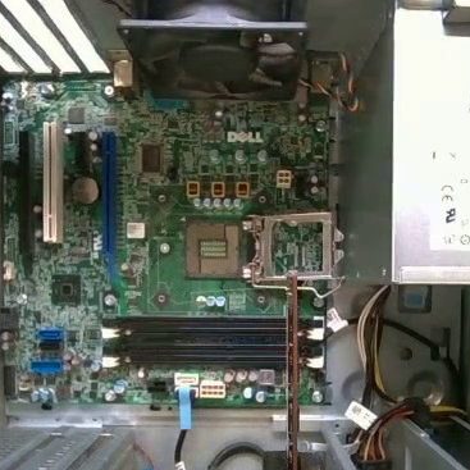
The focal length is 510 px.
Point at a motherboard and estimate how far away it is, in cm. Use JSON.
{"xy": [163, 219], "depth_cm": 37.8}
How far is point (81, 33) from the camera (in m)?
0.309
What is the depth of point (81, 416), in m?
0.395
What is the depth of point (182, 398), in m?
0.365
